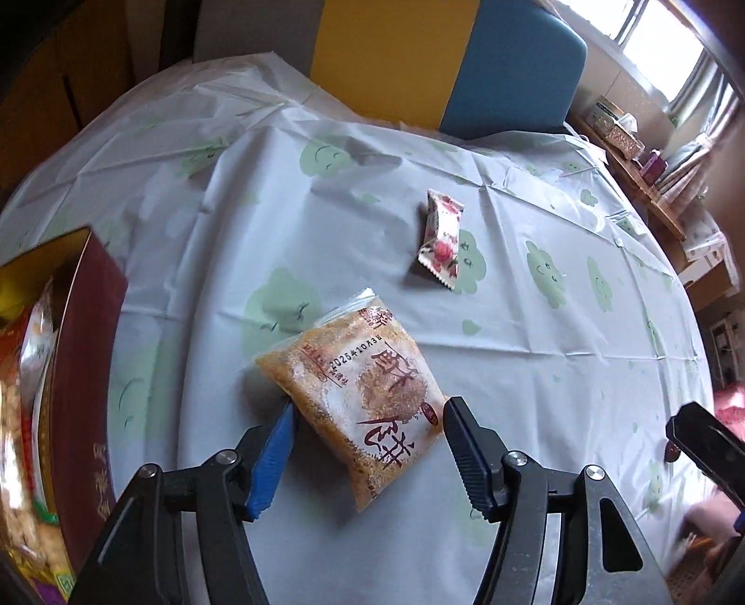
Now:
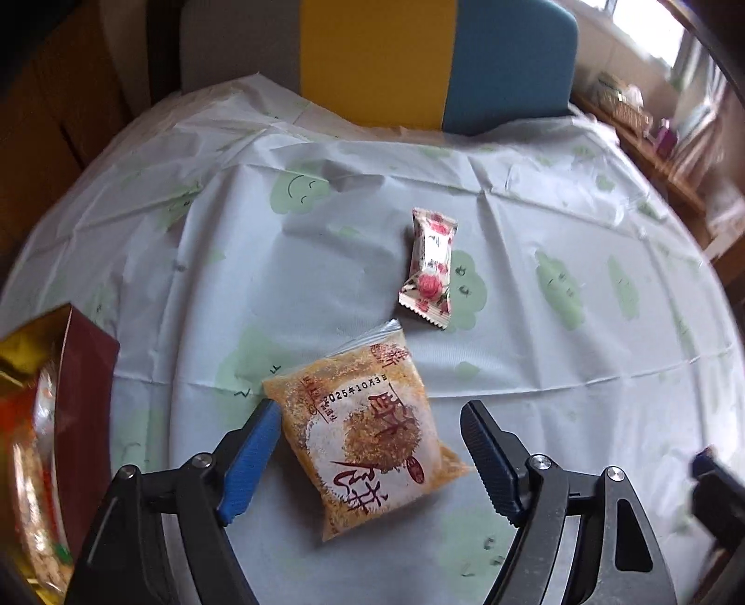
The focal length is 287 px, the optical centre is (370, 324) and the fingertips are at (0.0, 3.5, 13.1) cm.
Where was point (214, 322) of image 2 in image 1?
[246, 258]
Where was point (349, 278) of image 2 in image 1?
[371, 237]
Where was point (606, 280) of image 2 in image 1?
[585, 275]
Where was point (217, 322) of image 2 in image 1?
[248, 259]
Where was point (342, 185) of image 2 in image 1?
[363, 160]
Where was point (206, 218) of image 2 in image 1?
[236, 168]
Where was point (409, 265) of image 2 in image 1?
[424, 233]
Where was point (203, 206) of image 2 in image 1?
[233, 158]
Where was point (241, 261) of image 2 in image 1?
[271, 210]
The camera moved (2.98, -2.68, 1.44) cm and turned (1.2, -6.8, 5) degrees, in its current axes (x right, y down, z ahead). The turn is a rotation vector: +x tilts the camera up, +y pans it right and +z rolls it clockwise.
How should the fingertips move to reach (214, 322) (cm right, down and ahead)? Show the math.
Same point in image 1: (246, 258)
Lens distortion: too large to triangulate
Depth ≈ 13.7 cm
Right of the camera ≈ -8.3 cm
Down from the camera ≈ -0.1 cm
Offset = (right, down, depth) − fingertips = (-8.3, -0.1, 13.7) − (0.0, 3.5, 13.1) = (-8.3, -3.6, 0.6) cm
Is that point where the fingertips would close? no
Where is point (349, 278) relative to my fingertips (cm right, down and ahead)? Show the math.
Same point in image 1: (371, 237)
Lens distortion: small
Without the rotation = (371, 237) rotated by (-1.2, 6.8, -5) degrees = (398, 242)
Parallax in x = 398 − 349 = 49 px
Pixels from centre = 398 − 370 = 28 px
Depth = (focal length × move right − pixels from centre × move ahead) ÷ parallax = (287 × 2.98 − 28 × 1.44) ÷ 49 = (855.26 − 40.32) ÷ 49 = 814.94 ÷ 49 = 16.6 cm
Right of the camera = (x − centre x) × depth ÷ focal length = (349 − 370) × 16.6 ÷ 287 = -1.2 cm
Down from the camera = (y − centre y) × depth ÷ focal length = (278 − 324) × 16.6 ÷ 287 = -2.7 cm
Offset = (right, down, depth) − fingertips = (-1.2, -2.7, 16.6) − (0.0, 3.5, 13.1) = (-1.2, -6.2, 3.5) cm
Is that point where the fingertips would close? no
